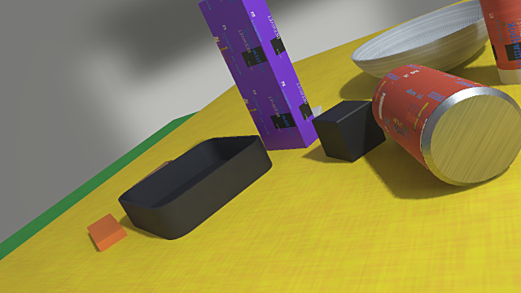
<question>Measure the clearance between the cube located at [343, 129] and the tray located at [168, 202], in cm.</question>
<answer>7 cm</answer>
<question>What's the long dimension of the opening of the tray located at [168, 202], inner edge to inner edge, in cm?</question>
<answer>14 cm</answer>
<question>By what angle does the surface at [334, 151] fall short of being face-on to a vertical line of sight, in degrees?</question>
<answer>90°</answer>
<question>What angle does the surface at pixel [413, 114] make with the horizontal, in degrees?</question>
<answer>47°</answer>
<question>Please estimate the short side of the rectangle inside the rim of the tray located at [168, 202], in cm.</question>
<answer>13 cm</answer>
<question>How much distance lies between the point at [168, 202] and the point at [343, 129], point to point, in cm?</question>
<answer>24 cm</answer>
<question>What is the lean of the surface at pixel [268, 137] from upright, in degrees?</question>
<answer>0°</answer>
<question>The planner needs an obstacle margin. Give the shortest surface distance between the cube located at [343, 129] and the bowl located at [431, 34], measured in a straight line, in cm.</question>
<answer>9 cm</answer>
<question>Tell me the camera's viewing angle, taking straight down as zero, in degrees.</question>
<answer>73°</answer>
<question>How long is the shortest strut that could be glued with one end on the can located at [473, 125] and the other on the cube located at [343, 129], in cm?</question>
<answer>1 cm</answer>
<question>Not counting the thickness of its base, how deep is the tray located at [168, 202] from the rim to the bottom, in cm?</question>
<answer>3 cm</answer>
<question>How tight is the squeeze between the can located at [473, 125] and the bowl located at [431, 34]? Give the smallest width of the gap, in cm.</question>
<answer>10 cm</answer>
